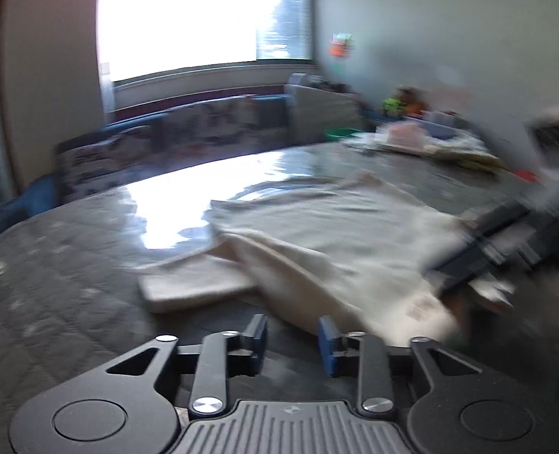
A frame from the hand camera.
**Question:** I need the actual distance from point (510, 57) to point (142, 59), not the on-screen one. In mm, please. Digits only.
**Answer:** 2842

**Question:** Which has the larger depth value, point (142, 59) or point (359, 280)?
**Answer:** point (142, 59)

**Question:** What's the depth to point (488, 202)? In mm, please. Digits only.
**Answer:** 418

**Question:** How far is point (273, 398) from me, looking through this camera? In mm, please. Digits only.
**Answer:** 167

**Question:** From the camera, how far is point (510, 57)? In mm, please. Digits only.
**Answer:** 1102

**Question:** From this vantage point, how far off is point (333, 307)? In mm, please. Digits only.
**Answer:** 184

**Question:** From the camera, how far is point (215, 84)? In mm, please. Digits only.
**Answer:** 2410

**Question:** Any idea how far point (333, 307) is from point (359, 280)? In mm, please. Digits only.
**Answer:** 90

